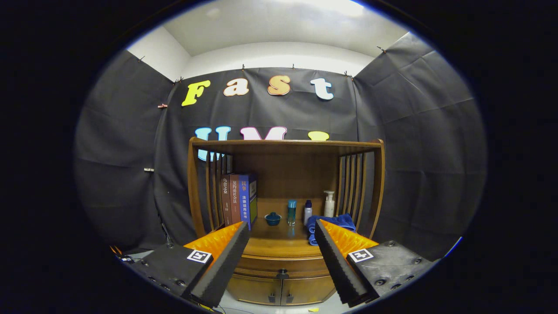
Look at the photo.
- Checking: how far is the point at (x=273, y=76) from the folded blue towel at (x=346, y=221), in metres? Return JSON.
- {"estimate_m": 1.366}
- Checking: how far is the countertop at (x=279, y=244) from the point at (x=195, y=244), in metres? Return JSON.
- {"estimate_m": 0.432}
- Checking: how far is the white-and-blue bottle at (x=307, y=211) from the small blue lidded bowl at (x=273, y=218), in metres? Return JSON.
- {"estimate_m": 0.154}
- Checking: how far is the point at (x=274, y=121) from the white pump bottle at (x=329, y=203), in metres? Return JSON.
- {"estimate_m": 0.784}
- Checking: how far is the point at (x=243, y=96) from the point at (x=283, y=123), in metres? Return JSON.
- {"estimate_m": 0.451}
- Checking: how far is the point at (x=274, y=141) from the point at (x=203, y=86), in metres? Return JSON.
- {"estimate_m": 1.285}
